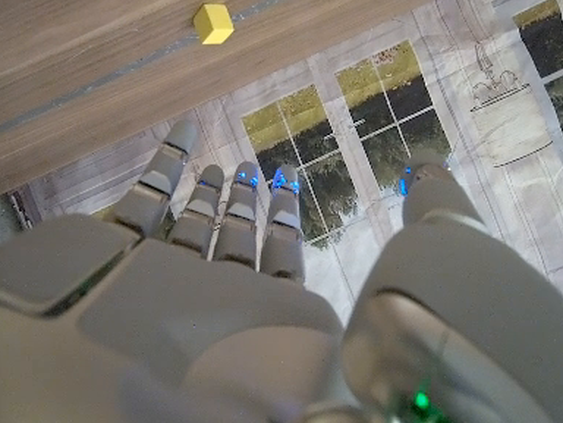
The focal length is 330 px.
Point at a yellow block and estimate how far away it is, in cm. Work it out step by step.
Location: (213, 18)
Endpoints: (194, 24), (232, 24)
Size in the image = 232 - 194 = 38 px
Real size ~ 3.8 cm
Depth = focal length * real size / size in the image = 330 * 3.8 / 38 = 33.0 cm
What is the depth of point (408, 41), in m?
0.613
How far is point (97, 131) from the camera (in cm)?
51.5
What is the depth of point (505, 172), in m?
0.609
